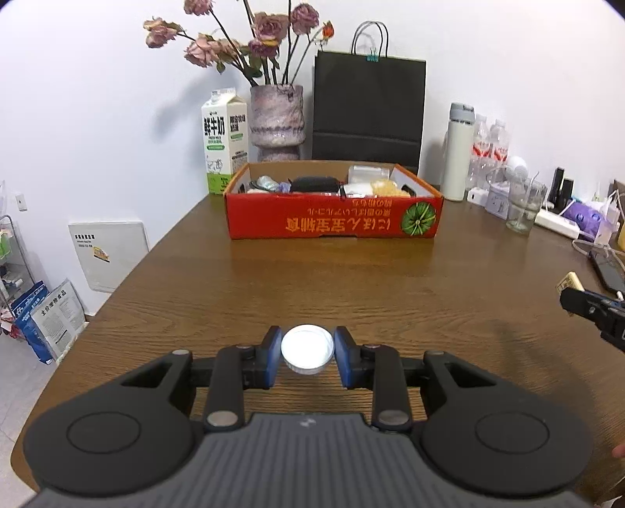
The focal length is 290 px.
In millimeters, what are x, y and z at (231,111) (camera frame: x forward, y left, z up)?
(521, 159, 307)

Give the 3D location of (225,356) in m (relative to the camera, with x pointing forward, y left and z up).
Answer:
(0.093, 0.029, -0.032)

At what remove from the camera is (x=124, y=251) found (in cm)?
94.0

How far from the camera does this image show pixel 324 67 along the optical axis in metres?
0.540

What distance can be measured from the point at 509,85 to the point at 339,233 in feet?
2.355

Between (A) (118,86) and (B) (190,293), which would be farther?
(A) (118,86)

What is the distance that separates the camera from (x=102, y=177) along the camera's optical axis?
799 millimetres

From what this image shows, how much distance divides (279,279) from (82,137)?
0.968m

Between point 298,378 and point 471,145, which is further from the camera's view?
point 471,145

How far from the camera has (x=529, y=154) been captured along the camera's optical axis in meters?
0.669

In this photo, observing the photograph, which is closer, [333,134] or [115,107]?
[333,134]

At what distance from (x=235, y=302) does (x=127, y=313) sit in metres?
0.128

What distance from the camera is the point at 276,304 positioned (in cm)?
30.2

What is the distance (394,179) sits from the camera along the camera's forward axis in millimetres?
581

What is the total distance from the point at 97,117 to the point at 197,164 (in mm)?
431

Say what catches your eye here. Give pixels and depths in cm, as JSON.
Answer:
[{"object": "wooden table", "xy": [351, 281], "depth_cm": 33.8}, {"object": "round white lid", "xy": [308, 347], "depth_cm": 12.9}]

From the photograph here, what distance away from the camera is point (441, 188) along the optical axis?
0.645m

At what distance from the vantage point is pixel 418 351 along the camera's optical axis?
24.4 centimetres
